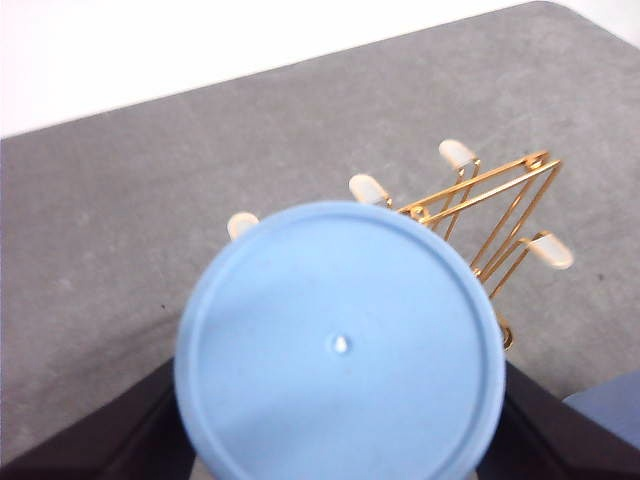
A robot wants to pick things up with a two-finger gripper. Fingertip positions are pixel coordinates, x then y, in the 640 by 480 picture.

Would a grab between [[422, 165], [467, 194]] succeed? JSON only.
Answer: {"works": true}

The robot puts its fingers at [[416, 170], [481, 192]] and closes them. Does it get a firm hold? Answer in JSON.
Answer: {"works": true}

